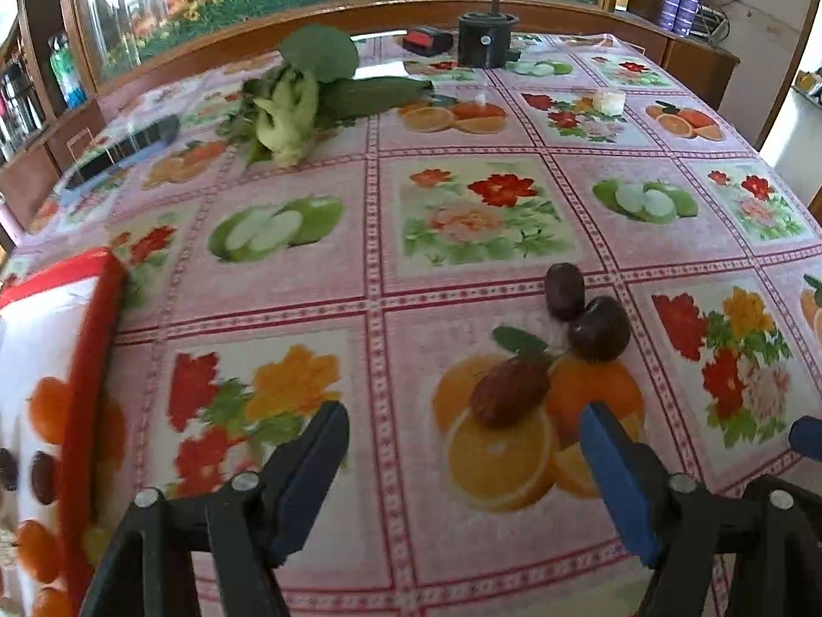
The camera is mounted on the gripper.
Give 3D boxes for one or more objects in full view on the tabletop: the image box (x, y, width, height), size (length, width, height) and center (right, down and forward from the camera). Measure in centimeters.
1. brown date fruit: [469, 355, 80, 73]; [3.2, 2.0, 1.5]; [3.7, 3.2, 13.5] cm
2. brown date fruit: [568, 296, 63, 66]; [2.5, 2.2, 2.0]; [7.8, 1.2, 14.2] cm

